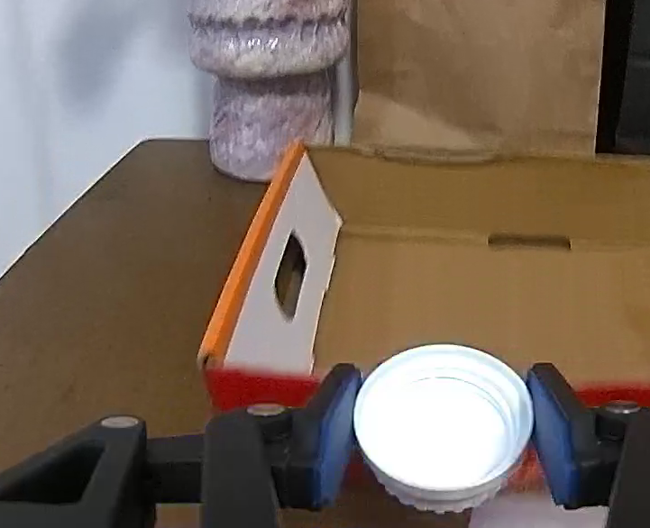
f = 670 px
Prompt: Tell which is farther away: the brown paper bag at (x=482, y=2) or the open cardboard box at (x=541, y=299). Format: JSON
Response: {"answer": "brown paper bag"}

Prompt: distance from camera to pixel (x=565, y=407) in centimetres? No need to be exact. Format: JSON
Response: {"answer_cm": 12}

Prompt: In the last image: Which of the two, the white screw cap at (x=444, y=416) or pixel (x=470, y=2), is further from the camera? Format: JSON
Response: {"answer": "pixel (x=470, y=2)"}

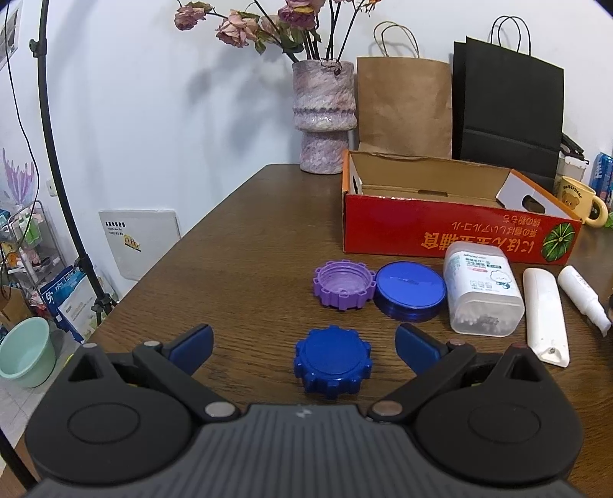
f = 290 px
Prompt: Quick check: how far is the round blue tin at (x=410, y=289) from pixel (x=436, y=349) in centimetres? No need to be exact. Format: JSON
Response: {"answer_cm": 14}

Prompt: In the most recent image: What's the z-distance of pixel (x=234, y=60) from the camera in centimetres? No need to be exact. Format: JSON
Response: {"answer_cm": 58}

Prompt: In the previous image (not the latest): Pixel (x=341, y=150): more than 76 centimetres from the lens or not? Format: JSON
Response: {"answer": false}

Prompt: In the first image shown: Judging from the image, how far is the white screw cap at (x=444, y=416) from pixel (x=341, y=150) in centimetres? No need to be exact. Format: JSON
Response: {"answer_cm": 33}

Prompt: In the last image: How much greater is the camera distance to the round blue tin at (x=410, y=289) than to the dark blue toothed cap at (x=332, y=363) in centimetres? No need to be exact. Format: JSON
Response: {"answer_cm": 6}

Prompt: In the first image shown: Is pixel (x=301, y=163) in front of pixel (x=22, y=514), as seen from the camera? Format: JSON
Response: {"answer": false}

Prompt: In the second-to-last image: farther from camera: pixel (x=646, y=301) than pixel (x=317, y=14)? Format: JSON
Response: {"answer": false}

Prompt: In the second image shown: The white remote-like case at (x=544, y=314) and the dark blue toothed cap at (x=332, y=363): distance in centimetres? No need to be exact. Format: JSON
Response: {"answer_cm": 21}

